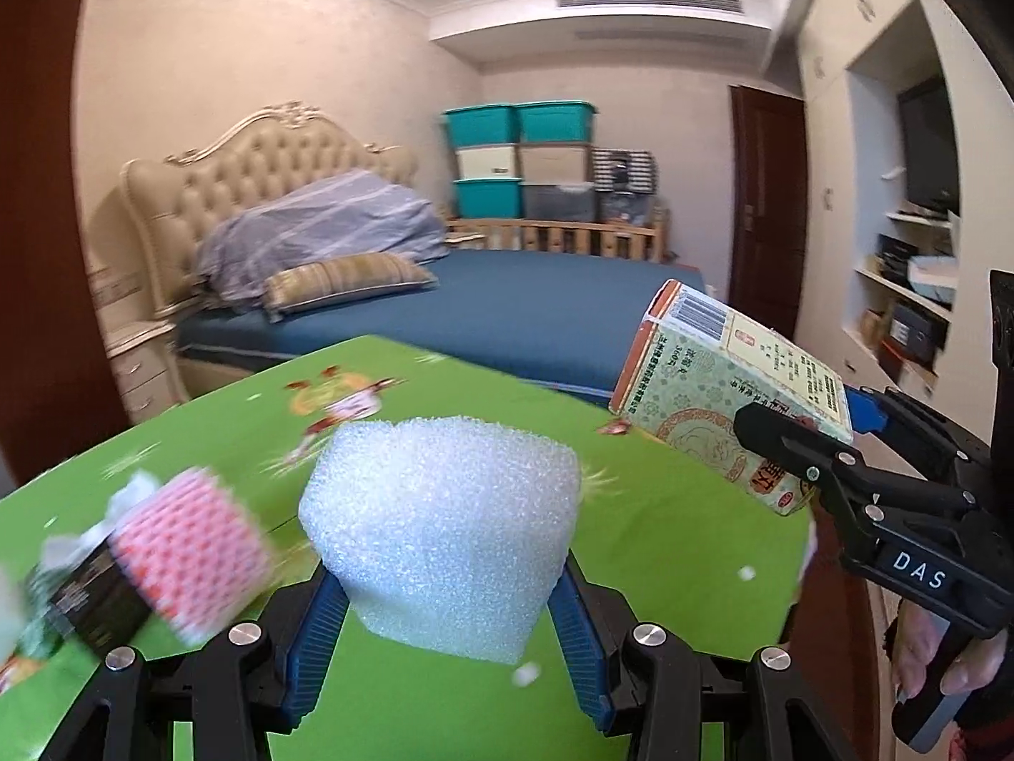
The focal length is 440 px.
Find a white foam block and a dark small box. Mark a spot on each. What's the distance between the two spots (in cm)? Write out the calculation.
White foam block: pixel (441, 526), depth ≈ 9.0 cm
Dark small box: pixel (96, 606), depth ≈ 16.8 cm
Difference across the image ≈ 20.3 cm
Depth difference = 16.8 − 9.0 = 7.8 cm
Distance = √(difference across the image² + depth difference²) = √(20.3² + 7.8²) = 21.7 cm
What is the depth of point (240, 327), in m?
1.381
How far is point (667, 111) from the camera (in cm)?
264.6
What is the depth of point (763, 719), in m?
0.047
